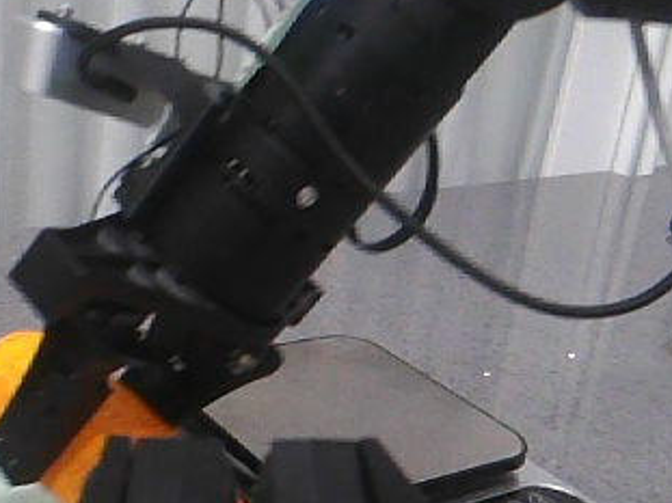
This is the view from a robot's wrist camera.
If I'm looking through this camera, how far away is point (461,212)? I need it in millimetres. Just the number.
1018
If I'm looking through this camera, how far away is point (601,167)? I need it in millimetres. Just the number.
1246
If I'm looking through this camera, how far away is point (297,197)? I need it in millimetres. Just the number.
336
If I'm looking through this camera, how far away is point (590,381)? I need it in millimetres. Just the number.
671
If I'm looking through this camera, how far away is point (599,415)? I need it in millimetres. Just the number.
624
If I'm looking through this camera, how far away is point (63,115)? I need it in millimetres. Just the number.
799
